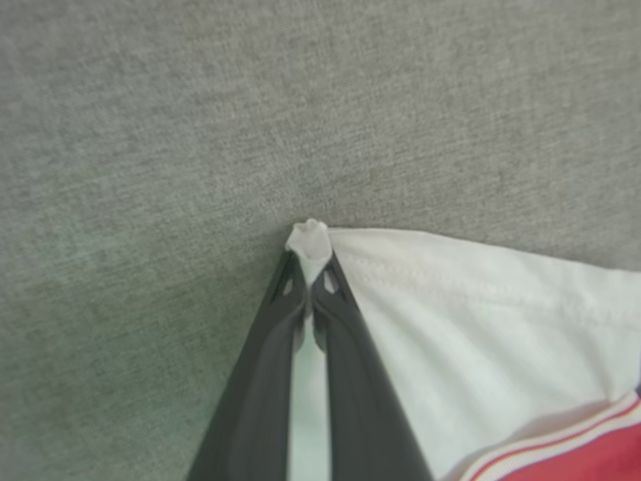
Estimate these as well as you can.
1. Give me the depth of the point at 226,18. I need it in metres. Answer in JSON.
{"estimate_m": 0.067}
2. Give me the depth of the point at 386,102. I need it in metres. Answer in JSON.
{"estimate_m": 0.080}
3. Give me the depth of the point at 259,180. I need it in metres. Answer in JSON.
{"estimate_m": 0.078}
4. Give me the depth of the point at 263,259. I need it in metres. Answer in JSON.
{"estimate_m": 0.084}
